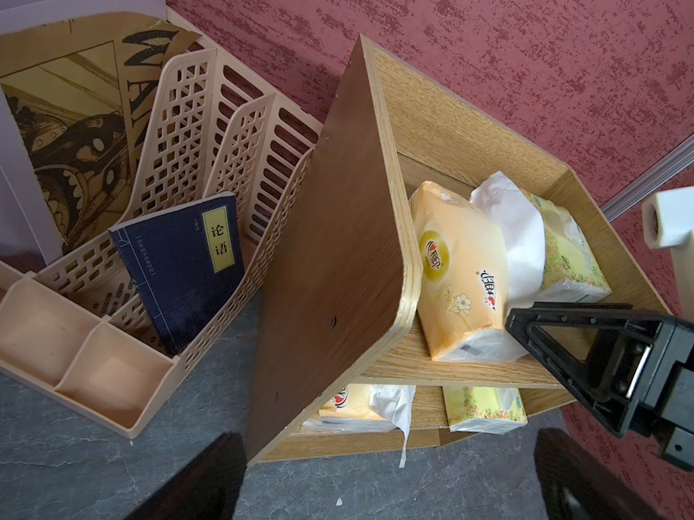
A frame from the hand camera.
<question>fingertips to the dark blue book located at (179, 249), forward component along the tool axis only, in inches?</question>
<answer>11 inches</answer>
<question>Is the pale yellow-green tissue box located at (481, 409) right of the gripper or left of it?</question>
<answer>right</answer>
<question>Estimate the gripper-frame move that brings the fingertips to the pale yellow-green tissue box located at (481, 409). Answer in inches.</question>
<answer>4 inches right / 8 inches down / 7 inches forward</answer>
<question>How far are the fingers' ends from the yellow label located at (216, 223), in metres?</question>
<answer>0.39 metres</answer>
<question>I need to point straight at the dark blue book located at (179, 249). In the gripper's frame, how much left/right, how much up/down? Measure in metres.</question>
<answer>0.25 metres left / 0.06 metres down</answer>
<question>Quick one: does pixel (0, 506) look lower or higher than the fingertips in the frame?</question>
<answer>lower</answer>
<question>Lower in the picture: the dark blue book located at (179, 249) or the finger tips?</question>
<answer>the finger tips</answer>
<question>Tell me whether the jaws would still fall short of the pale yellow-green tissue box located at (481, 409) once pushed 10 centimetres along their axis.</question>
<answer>yes</answer>
